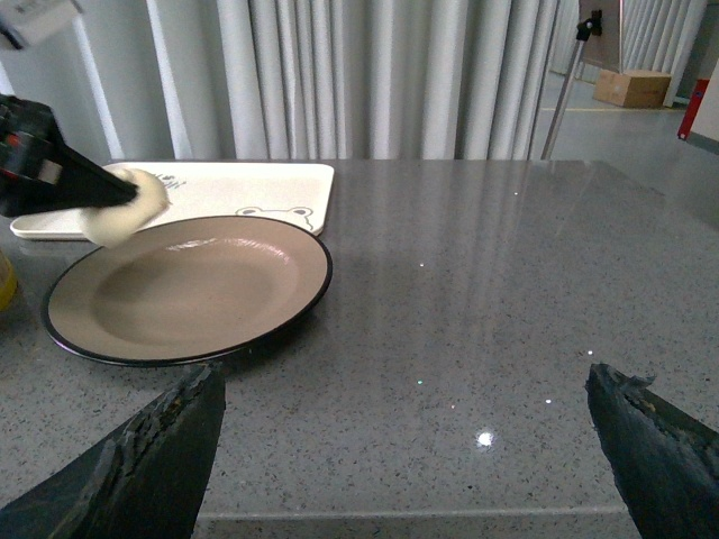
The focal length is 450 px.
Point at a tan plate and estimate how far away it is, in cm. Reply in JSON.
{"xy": [193, 289], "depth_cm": 40.0}
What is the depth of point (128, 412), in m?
0.30
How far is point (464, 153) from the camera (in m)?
0.82
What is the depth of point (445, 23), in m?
0.70
